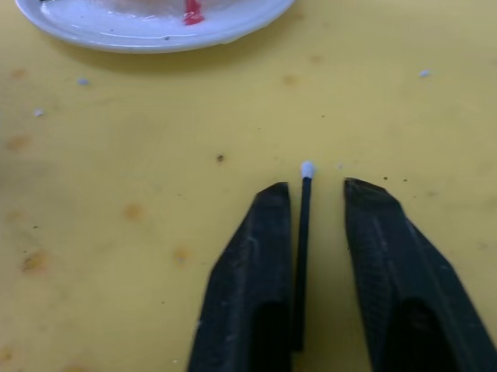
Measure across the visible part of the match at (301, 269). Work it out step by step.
Physical size ≈ 5.4 cm
Endpoints: (296, 353), (308, 161)
Size in pixels = √((308 − 296)² + (353 − 161)²) = 192 px
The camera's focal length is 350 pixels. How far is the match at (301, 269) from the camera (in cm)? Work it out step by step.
Distance = focal length × physical size ÷ size in pixels = 350 × 5.4 ÷ 192 = 9.8 cm
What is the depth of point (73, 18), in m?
0.132
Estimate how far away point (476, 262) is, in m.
0.096
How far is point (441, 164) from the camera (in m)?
0.116
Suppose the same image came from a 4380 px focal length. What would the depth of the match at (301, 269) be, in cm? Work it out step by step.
Distance = focal length × physical size ÷ size in pixels = 4380 × 5.4 ÷ 192 = 123.2 cm
